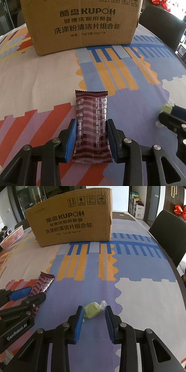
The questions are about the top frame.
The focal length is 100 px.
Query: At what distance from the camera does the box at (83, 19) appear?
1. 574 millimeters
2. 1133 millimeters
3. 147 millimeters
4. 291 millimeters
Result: 3.
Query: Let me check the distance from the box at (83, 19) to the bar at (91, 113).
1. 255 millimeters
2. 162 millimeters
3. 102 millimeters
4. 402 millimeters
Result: 2.
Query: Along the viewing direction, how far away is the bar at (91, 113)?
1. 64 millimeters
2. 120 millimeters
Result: 2.
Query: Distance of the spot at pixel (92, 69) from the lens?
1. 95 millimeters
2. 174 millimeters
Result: 2.
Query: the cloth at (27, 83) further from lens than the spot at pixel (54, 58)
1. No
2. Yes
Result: 1.
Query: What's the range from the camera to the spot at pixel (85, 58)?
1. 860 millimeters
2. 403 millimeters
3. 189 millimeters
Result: 3.
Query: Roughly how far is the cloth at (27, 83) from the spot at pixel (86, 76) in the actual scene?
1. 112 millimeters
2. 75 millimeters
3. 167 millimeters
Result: 1.
